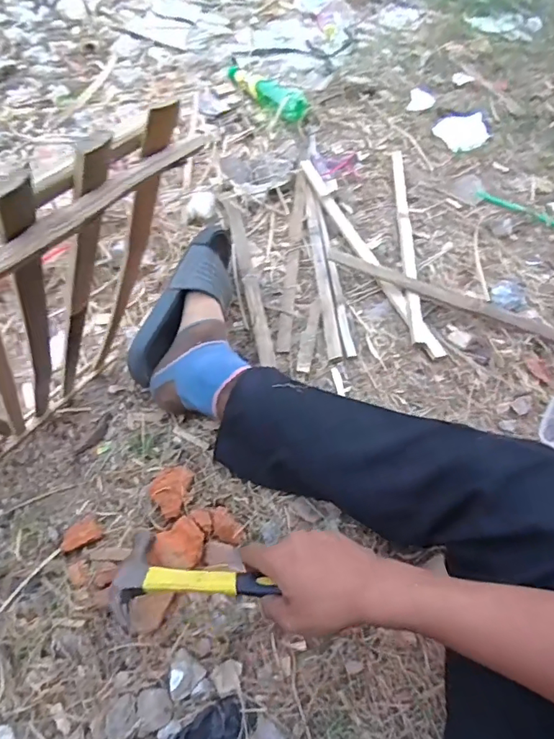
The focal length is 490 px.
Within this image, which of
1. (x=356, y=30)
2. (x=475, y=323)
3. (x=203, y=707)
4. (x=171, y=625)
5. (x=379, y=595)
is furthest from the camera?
(x=356, y=30)

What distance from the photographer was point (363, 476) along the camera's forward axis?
1.602 feet

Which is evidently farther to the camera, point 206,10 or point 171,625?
point 206,10

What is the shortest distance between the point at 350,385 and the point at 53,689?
18.40 inches

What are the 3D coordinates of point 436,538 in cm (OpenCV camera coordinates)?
(13.9, 14.7, 42.5)

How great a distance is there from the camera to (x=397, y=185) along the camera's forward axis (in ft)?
2.947

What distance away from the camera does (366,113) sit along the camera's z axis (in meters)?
1.042

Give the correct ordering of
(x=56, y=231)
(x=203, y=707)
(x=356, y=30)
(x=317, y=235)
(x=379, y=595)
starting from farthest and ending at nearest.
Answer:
1. (x=356, y=30)
2. (x=317, y=235)
3. (x=203, y=707)
4. (x=379, y=595)
5. (x=56, y=231)

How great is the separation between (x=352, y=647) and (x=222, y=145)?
2.946 ft

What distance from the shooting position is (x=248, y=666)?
480mm

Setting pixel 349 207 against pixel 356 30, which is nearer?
pixel 349 207

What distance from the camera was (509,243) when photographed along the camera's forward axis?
31.52 inches

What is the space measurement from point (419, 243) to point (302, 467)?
0.470 metres

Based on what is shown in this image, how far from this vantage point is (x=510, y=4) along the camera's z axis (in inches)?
51.30

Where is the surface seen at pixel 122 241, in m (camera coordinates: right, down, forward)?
(-0.251, -0.209, 0.791)

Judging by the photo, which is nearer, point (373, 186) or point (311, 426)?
point (311, 426)

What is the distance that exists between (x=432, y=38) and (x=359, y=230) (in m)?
0.708

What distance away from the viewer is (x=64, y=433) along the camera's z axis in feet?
2.121

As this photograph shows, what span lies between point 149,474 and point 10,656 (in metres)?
0.225

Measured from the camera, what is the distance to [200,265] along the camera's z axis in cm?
67.6

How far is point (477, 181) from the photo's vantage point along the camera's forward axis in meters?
0.898

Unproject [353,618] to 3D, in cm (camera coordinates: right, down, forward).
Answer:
(5.5, 17.9, 35.0)

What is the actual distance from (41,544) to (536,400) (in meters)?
0.633
